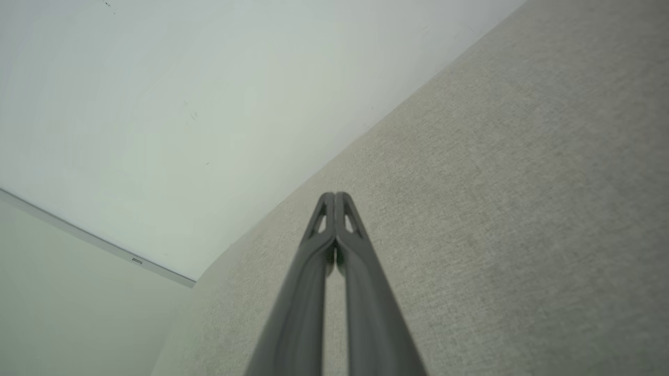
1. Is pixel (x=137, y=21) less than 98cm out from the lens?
Yes
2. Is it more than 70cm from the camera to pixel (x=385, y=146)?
No
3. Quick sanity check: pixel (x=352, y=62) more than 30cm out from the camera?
Yes
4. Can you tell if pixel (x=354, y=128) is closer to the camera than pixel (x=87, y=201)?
Yes
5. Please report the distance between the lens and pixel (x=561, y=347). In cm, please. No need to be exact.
Roughly 12cm
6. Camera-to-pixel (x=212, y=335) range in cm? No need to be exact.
Roughly 38cm
